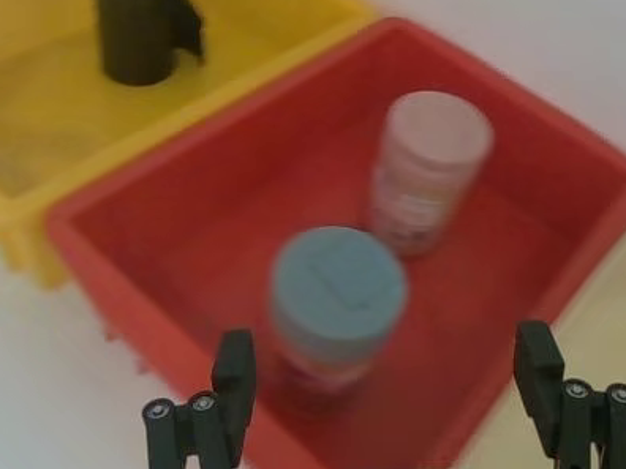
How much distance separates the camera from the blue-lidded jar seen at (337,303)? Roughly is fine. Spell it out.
Two hundred twenty-four millimetres.
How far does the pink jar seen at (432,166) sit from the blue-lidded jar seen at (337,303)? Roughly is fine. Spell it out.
Ninety-two millimetres.
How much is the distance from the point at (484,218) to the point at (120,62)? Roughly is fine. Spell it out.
Two hundred thirty-seven millimetres.
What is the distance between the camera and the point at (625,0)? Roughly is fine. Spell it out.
Two hundred seventy-seven millimetres.
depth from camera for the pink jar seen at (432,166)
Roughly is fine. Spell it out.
Two hundred eighty millimetres.
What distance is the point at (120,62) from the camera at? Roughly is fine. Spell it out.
Three hundred seventy-eight millimetres.
